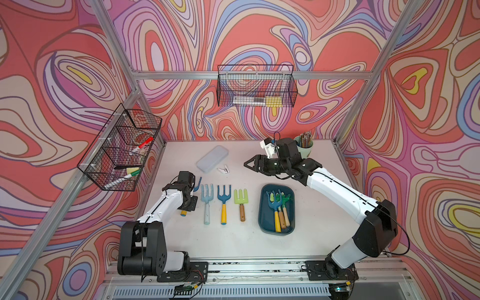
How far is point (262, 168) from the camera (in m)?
0.68
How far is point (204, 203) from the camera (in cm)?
94.1
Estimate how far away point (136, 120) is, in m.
0.99
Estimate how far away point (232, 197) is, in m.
0.97
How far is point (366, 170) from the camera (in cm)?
98.8
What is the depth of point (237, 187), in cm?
100.3
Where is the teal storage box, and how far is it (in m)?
(266, 222), 0.870 m
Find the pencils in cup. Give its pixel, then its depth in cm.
(305, 137), 99.5 cm
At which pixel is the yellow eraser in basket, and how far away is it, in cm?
(274, 99), 92.6 cm
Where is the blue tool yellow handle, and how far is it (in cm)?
(275, 204), 92.6 cm
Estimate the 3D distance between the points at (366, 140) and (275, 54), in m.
0.66
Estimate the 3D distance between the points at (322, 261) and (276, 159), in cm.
48.3
